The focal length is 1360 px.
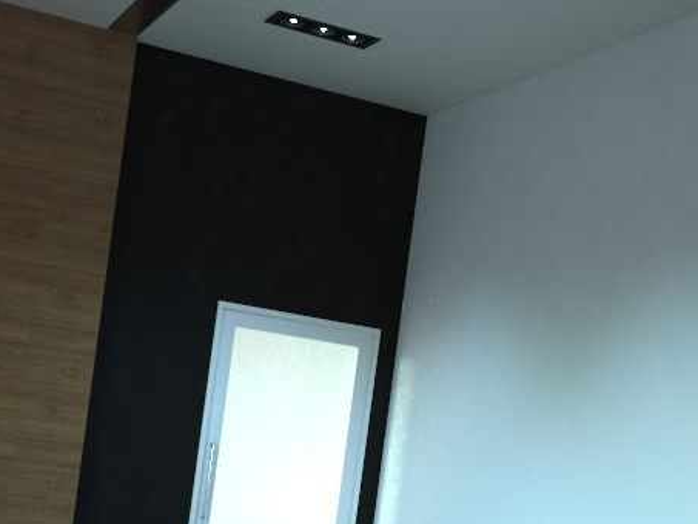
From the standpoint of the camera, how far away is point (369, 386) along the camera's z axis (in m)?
9.55

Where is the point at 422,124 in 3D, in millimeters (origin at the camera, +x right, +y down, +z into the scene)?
(526, -963, 9884)

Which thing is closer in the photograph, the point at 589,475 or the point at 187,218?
the point at 589,475

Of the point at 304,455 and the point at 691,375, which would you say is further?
the point at 304,455

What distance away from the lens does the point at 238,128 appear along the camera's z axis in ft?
30.6

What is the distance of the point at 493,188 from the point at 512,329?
102 cm

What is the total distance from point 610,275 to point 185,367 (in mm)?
3066

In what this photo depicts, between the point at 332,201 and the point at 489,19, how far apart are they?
2245 mm

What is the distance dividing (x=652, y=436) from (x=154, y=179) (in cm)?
389

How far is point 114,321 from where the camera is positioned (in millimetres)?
8880

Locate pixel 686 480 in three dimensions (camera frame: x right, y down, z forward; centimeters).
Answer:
(161, 103, 641)

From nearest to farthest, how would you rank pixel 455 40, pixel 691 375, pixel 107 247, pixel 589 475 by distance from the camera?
pixel 691 375 < pixel 589 475 < pixel 455 40 < pixel 107 247

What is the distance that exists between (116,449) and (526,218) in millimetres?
3008

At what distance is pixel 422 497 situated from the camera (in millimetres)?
8877

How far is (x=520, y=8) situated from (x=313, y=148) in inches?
95.8

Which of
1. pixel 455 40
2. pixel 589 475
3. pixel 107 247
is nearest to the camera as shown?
pixel 589 475

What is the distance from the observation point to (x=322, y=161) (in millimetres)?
9552

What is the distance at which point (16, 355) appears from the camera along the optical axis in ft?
27.9

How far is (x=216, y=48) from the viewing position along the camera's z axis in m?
9.00

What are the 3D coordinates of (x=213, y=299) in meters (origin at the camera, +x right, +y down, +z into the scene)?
(-0.90, 0.25, 9.16)

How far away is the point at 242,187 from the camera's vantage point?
9.30 metres

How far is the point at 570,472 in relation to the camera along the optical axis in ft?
24.1

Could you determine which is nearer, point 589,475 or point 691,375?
point 691,375
